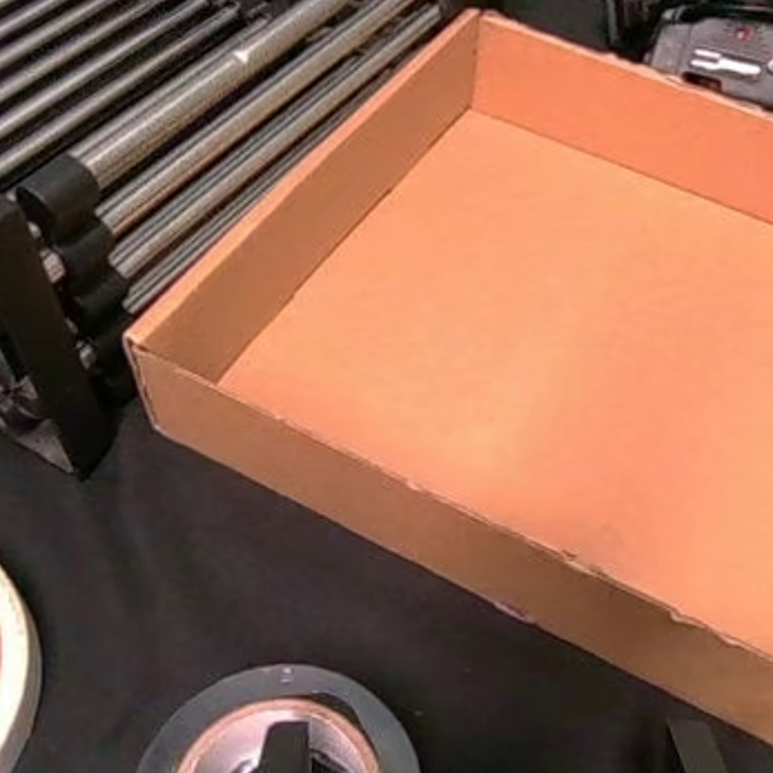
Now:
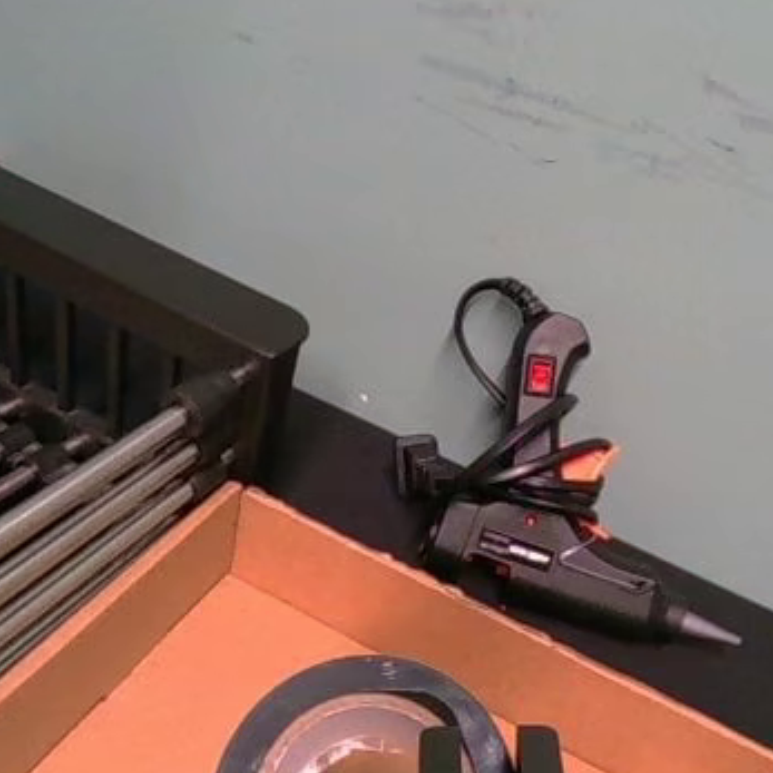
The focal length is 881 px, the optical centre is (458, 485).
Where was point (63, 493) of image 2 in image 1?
out of view
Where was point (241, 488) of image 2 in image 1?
[479, 13]
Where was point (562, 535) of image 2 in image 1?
[771, 45]
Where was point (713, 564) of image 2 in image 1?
out of view
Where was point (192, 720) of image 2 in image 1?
[461, 206]
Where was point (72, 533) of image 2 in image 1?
[361, 22]
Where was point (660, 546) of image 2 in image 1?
out of view
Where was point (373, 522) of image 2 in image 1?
hidden
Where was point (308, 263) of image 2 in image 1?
out of view
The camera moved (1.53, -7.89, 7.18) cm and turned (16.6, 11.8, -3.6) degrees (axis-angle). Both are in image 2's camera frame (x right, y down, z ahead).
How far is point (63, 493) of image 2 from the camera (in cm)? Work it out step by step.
Match in image 1: out of view, so can't triangulate
Depth ≈ 21.4 cm
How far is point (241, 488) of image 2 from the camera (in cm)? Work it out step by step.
Match in image 1: (479, 13)
Lens distortion: small
Corrected for the turn = (479, 13) rotated by (-16.6, -11.8, 3.6) degrees = (321, 298)
Parallax in y = 298 - 488 = -190 px
Pixels from centre = 298 - 485 = -187 px
Depth = (focal length * move down - pixels from centre * move ahead) / parallax = (881 * (-7.89) - (-187) * 7.18) / (-190) = (-6951.09 - (-1342.66)) / (-190) = -5608.43 / (-190) = 29.5 cm
